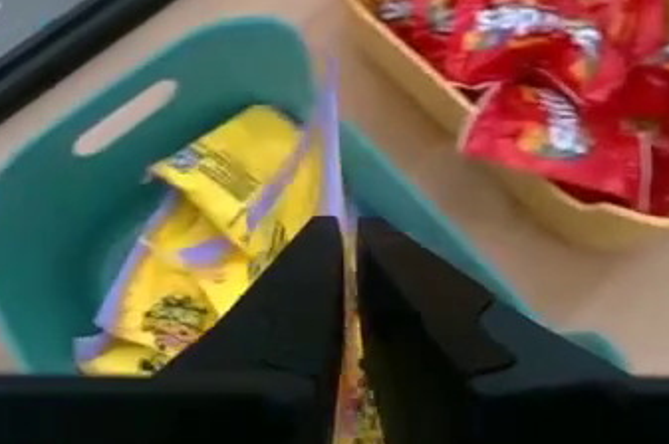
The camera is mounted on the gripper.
Query: Of the two sideways gaps around the red packet at pixel [525, 131], is the gap to the left border the larger one?
Result: Yes
Query: Placing a thin print of this photo face up on a lightbox and looking down, which side would the red packet at pixel [525, 131] appear on: right or left?
Result: Right
